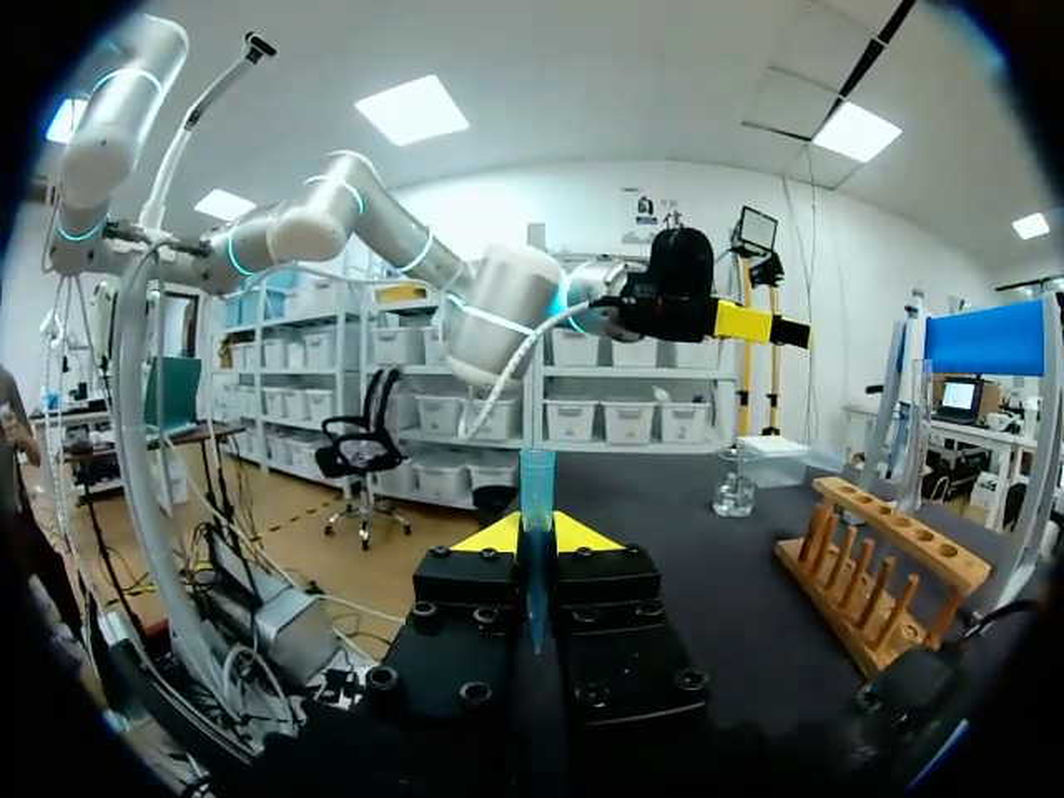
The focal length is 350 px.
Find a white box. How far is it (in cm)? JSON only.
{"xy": [629, 419], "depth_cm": 182.3}
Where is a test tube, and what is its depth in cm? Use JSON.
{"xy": [534, 502], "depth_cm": 10.8}
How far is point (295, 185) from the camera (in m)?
2.280
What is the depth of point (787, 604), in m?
0.198
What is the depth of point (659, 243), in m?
0.298
